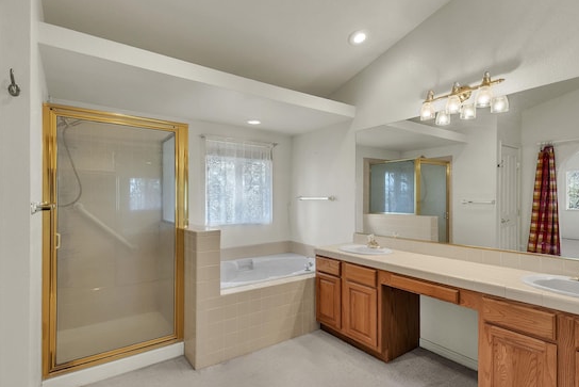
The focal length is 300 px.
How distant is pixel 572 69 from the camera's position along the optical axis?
183 cm

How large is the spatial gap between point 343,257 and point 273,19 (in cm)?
201

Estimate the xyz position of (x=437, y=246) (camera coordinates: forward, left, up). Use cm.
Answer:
(250, -124, -45)

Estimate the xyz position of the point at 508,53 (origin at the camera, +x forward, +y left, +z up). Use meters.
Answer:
(2.12, -1.52, 0.96)

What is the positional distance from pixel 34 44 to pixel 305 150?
274 cm

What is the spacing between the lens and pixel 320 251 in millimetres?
2843

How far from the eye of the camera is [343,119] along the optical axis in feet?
10.8

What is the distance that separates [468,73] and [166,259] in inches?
114

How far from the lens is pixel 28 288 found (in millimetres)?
1383

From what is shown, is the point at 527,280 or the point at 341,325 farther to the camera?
the point at 341,325

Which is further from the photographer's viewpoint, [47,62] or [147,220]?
[147,220]

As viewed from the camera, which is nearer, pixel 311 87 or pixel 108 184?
pixel 108 184

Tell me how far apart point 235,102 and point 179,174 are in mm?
787

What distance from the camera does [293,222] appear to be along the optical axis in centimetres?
407

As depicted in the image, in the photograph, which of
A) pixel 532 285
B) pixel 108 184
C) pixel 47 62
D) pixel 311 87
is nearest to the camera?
pixel 532 285

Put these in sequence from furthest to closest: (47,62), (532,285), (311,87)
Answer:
(311,87) > (47,62) > (532,285)

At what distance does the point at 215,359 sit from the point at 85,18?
2648mm

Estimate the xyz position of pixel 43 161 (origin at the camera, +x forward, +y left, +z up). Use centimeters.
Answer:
(207, 164, 21)

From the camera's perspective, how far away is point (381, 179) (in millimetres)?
3030

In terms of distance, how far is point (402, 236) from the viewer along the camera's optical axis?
2.81m

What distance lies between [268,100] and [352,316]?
1951 millimetres

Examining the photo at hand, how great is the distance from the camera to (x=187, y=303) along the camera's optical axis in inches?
96.6

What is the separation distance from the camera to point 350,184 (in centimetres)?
323
